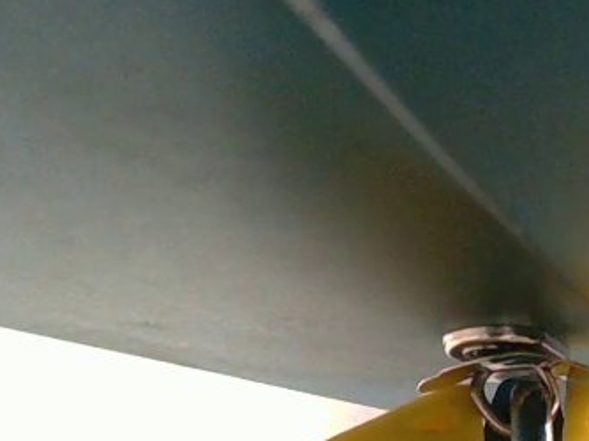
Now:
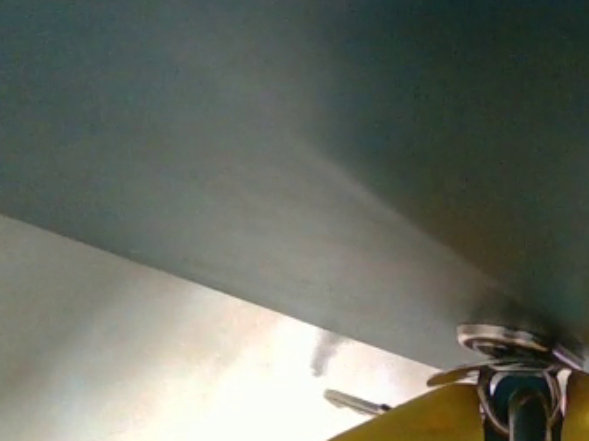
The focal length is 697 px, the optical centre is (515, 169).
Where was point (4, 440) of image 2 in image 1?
out of view
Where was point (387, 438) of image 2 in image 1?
on the gripper
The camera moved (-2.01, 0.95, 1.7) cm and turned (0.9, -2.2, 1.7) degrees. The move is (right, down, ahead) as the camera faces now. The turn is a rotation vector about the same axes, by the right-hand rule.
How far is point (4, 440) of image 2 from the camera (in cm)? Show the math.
Same point in image 1: out of view, so can't triangulate
Depth ≈ 8.7 cm
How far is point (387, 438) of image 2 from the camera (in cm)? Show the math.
Same point in image 1: it moves with the camera, so can't triangulate
Depth ≈ 7.5 cm
